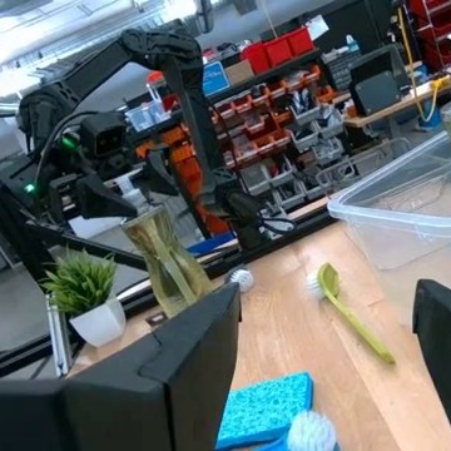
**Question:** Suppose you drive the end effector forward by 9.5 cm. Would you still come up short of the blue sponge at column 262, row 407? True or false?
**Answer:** True

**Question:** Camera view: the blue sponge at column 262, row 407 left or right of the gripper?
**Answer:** Left, judging by the image.

